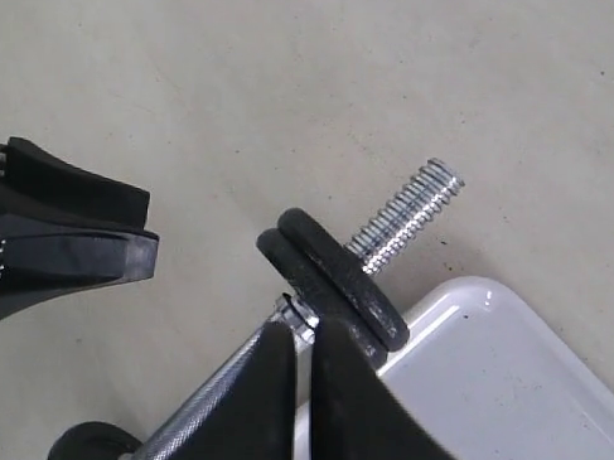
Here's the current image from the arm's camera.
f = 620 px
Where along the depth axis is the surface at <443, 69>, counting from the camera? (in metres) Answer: 0.374
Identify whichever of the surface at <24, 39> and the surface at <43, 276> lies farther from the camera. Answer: surface at <24, 39>
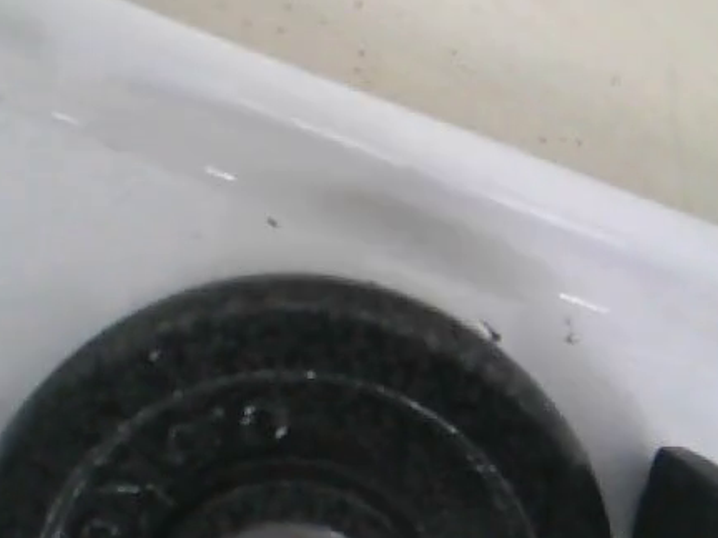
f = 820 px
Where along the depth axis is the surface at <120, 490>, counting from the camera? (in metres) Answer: 0.100
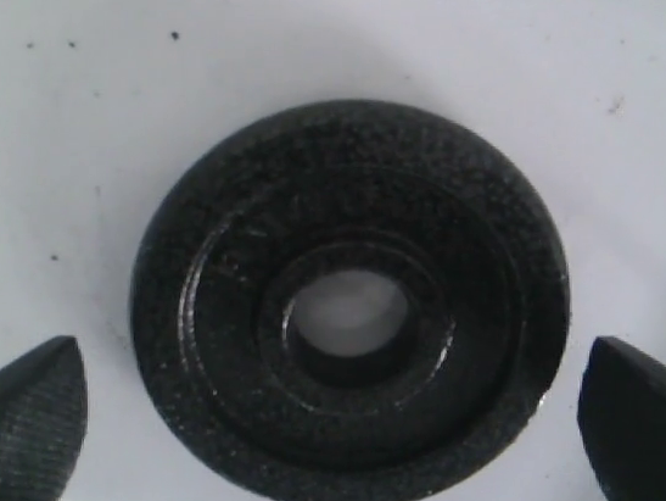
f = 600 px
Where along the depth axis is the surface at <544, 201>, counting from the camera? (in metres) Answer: 0.130
